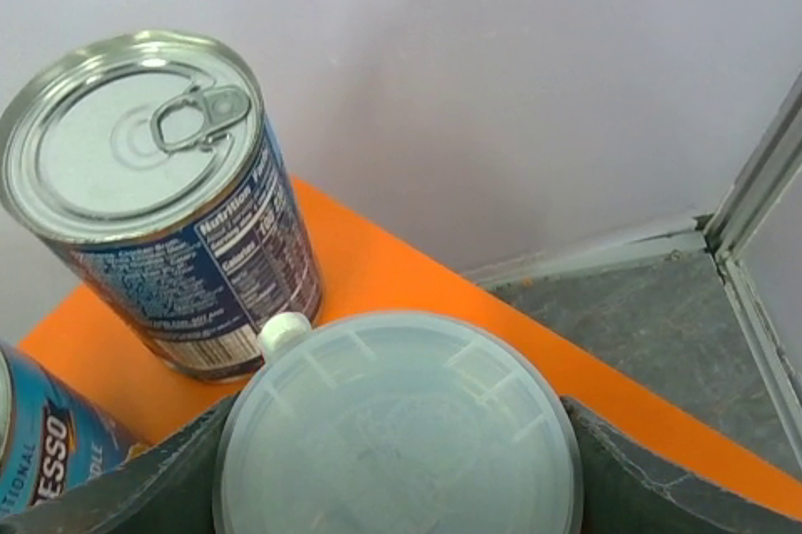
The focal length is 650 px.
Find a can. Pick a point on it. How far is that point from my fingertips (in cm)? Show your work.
Where the fingertips would meet: pixel (399, 416), depth ≈ 14.9 cm
Can: pixel (134, 157), depth ≈ 19.8 cm
Forward = object depth − fingertip depth = 19.8 − 14.9 = 4.9 cm
Right of the fingertips ≈ -8.1 cm
Down from the fingertips ≈ -7.3 cm
Total distance = √(forward² + right² + down²) = √(4.9² + (-8.1)² + (-7.3)²) = 12.0 cm
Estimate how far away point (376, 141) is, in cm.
48.8
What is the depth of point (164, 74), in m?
0.21
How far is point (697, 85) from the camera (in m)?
0.50
